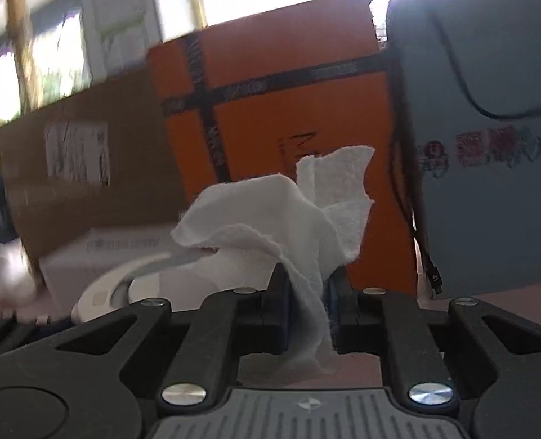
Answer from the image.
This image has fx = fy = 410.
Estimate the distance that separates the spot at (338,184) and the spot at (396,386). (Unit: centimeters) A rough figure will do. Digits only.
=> 9
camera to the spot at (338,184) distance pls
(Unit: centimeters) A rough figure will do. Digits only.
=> 14
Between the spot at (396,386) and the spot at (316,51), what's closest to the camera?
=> spot at (396,386)
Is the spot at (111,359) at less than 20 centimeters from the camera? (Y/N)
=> Y
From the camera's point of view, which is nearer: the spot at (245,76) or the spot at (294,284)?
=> spot at (294,284)
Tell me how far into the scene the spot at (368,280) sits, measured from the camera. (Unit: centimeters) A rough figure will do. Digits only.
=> 39
